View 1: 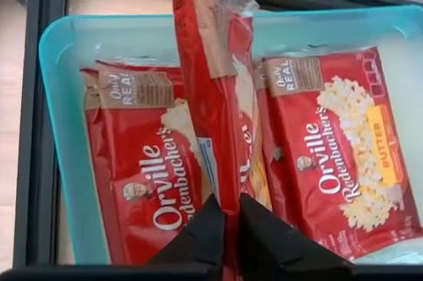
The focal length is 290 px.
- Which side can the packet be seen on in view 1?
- Right.
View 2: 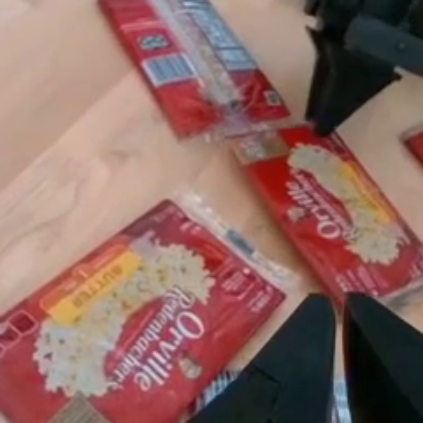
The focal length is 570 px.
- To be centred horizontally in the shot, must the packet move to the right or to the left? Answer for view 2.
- Left.
